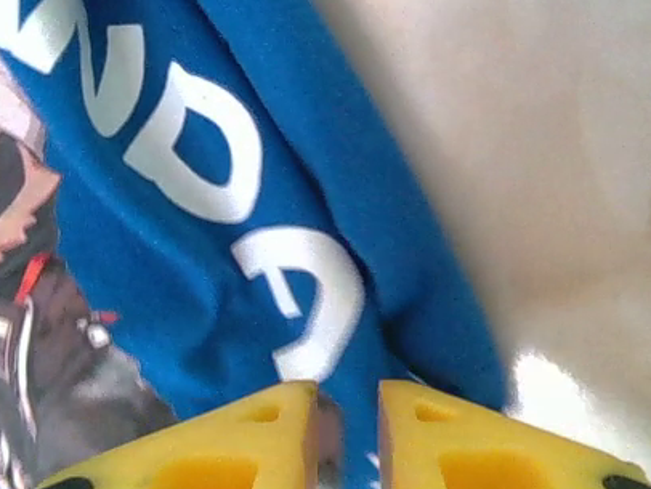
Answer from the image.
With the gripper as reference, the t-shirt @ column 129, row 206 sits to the left.
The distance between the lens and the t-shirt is 11.0 cm.
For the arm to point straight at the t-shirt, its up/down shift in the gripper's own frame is 2.0 cm up.
